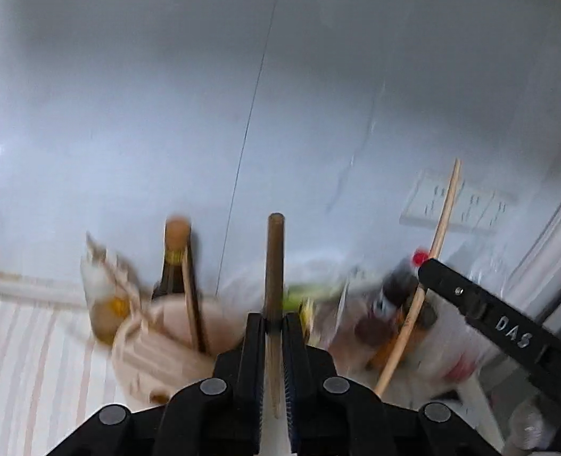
Query: Verify: the dark bottle at pixel (175, 264) has smaller depth from the camera than the dark wooden chopstick at pixel (275, 264).
Result: No.
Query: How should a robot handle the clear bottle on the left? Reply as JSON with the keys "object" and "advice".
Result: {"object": "clear bottle", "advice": "Grip it gently around the body and keep it upright so nothing spills."}
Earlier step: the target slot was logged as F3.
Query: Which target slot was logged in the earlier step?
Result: Slot F3
Query: Calculate the distance from the dark wooden chopstick at pixel (275, 264) to the striped mat at pixel (24, 381).
Result: 49.5 centimetres.
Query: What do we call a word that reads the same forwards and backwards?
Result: It is called a palindrome.
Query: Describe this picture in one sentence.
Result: Black robotic grippers are in front of a cluttered surface with a pale holder, bottles and plastic bags against a light wall.
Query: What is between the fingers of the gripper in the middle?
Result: A thin wooden stick
